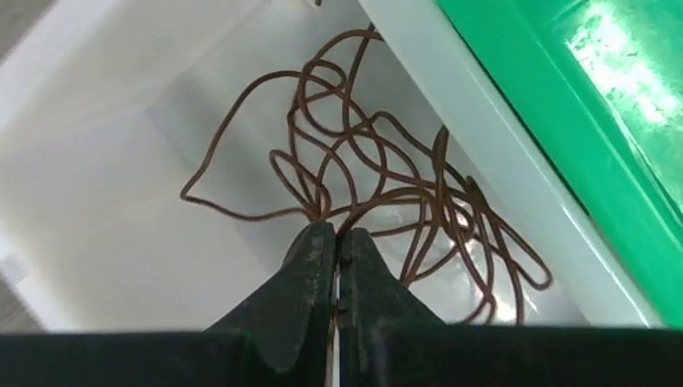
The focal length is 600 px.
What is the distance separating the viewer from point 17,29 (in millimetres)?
214

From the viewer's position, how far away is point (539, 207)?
0.338 feet

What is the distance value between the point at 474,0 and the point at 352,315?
0.174 feet

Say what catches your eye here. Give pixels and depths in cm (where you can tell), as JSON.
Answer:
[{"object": "white bin", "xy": [35, 95], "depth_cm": 12.9}, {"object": "brown cables", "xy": [369, 178]}]

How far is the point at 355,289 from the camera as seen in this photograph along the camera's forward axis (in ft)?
0.333

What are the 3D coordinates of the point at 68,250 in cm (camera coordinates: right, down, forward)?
(-6.9, 1.4, 15.2)

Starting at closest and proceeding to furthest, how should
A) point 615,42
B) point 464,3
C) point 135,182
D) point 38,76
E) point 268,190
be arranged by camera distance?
point 464,3 → point 38,76 → point 615,42 → point 135,182 → point 268,190

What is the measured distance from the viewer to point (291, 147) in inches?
7.69

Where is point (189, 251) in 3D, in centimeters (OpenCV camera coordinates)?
(-4.7, 1.8, 18.6)

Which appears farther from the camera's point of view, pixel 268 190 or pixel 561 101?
pixel 268 190

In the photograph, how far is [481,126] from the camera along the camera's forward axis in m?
0.101

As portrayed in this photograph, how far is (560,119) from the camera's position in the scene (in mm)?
97

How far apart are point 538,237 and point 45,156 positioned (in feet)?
0.396

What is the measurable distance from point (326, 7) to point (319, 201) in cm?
6.2

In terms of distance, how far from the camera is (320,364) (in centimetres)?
8.0

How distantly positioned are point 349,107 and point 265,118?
0.031 meters

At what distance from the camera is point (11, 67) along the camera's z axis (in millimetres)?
126

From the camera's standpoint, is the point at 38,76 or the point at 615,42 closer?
the point at 38,76
